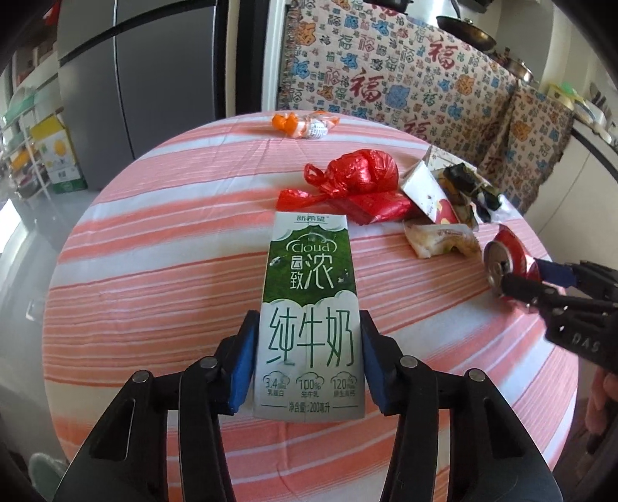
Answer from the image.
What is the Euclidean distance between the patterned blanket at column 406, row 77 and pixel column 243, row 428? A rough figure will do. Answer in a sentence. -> The direct distance between the patterned blanket at column 406, row 77 and pixel column 243, row 428 works out to 89 centimetres.
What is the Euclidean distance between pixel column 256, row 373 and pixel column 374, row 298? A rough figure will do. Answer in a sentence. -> The direct distance between pixel column 256, row 373 and pixel column 374, row 298 works out to 9 centimetres.
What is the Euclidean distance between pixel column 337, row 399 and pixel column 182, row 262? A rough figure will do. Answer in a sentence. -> The direct distance between pixel column 337, row 399 and pixel column 182, row 262 works out to 13 centimetres.
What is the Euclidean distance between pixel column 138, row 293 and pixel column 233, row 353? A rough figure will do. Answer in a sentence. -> The direct distance between pixel column 138, row 293 and pixel column 233, row 353 works out to 9 centimetres.
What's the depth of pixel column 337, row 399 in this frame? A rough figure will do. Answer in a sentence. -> As far as I can tell, pixel column 337, row 399 is 8 centimetres from the camera.
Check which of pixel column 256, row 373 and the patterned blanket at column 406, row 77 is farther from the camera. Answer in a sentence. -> Ranking pixel column 256, row 373 and the patterned blanket at column 406, row 77 by depth, the farther comes out as the patterned blanket at column 406, row 77.
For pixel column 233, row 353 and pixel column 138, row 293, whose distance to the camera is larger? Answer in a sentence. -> Of pixel column 233, row 353 and pixel column 138, row 293, the one with the larger depth is pixel column 138, row 293.
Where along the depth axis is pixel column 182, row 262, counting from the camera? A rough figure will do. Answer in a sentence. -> The camera is separated from pixel column 182, row 262 by 15 centimetres.
